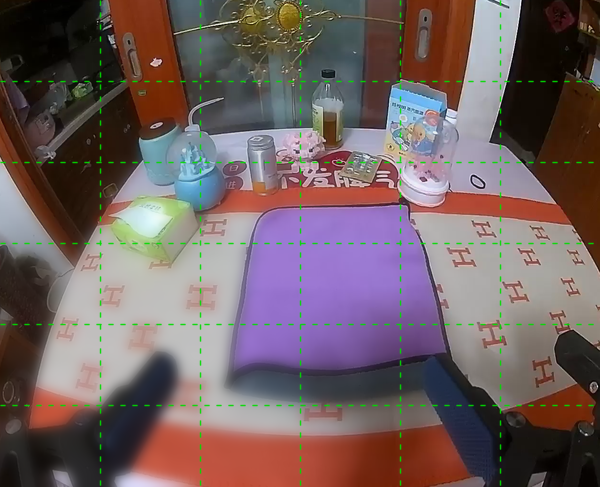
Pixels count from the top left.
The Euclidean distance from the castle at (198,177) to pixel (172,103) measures 16.0 inches.
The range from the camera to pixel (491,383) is 12.1 inches.
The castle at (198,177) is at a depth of 20.1 inches.
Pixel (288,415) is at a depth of 11.9 inches.
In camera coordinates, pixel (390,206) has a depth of 20.9 inches.
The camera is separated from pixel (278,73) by 28.4 inches.
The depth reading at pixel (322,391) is 12.4 inches.
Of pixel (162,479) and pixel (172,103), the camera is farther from pixel (172,103).
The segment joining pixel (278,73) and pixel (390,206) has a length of 19.7 inches.
